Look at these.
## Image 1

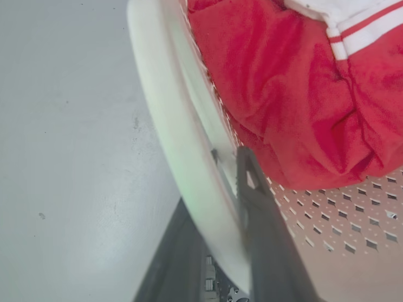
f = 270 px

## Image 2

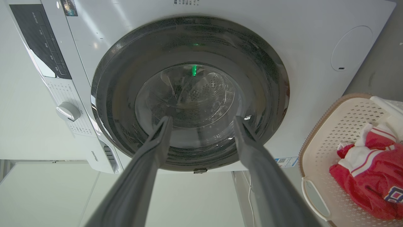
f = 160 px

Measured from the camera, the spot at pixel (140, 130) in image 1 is 0.44 m away.
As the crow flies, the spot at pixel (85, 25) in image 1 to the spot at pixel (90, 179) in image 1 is 0.24 m.
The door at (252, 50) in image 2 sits 0.31 m from the camera.
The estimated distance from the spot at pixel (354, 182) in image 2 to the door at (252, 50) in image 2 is 0.44 m.
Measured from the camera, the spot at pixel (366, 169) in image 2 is 0.35 m away.
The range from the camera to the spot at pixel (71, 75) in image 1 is 0.43 m.
